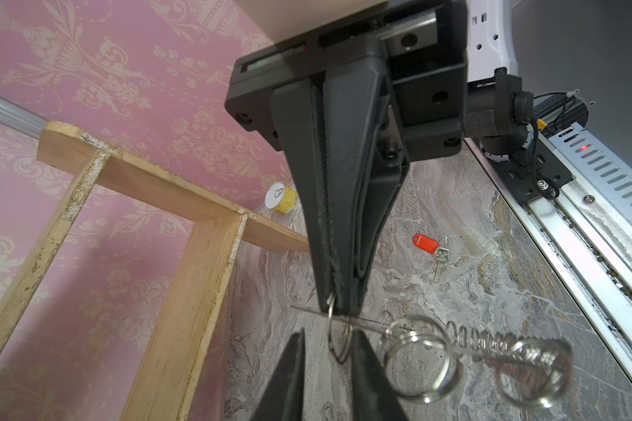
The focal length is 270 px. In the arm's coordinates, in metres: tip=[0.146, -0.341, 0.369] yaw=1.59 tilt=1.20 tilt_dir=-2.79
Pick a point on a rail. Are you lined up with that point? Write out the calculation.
Rail: at (592, 280)
Going straight down, the gripper lands at: (515, 376)
Offset right in the picture ~ 0.112 m
Offset up in the picture ~ 0.085 m
Picture right, in the arm's axes = (cos(yaw), sin(yaw)) = (cos(1.59), sin(1.59)) = (-0.019, 1.000)
Picture up, in the arm's axes = (-sin(yaw), cos(yaw)) = (-1.000, -0.019)
Move = offset right * picture right + offset up * picture up = 0.112 * (-0.019, 1.000) + 0.085 * (-1.000, -0.019) = (-0.087, 0.110) m
New position = tip + move = (0.146, -0.341) + (-0.087, 0.110) = (0.059, -0.231) m
Length of the move = sqrt((-0.087)**2 + 0.110**2) = 0.140 m
Lined up (within 0.02 m)? 0.140 >= 0.02, so no
